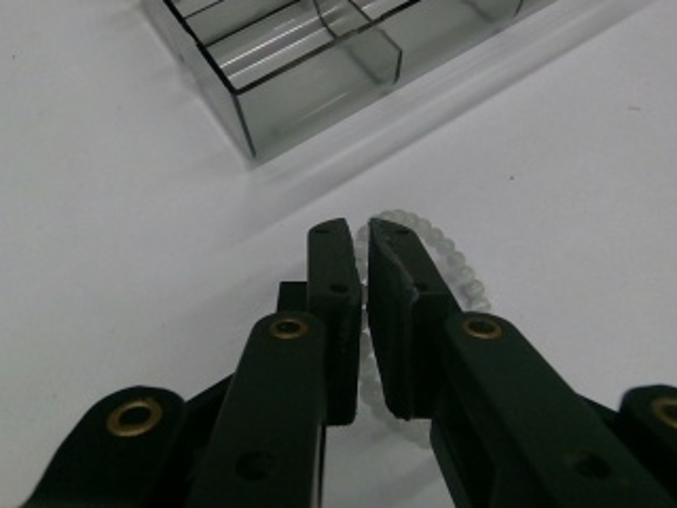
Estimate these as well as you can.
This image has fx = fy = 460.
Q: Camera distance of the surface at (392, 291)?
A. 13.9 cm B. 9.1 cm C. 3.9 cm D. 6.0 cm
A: B
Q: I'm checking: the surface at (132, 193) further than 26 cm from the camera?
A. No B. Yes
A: A
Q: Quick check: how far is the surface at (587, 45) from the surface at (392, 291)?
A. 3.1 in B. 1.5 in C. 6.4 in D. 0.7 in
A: C
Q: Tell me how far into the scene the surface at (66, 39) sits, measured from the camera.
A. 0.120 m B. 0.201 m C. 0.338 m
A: B
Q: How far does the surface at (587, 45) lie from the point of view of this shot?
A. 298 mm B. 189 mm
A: B
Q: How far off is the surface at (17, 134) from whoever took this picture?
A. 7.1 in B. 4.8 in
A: A
